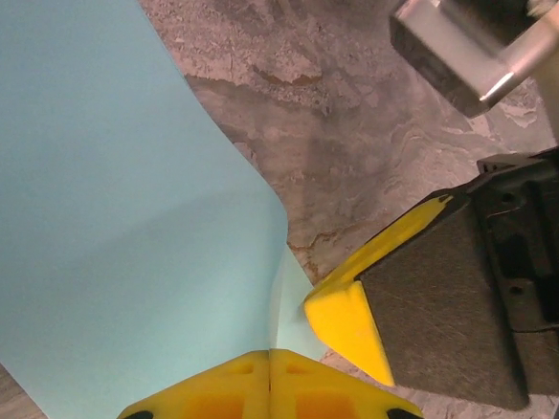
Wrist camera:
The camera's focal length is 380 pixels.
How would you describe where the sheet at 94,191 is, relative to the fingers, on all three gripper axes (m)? 0.055 m to the left / 0.032 m up / 0.043 m forward
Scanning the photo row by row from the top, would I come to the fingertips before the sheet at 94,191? no
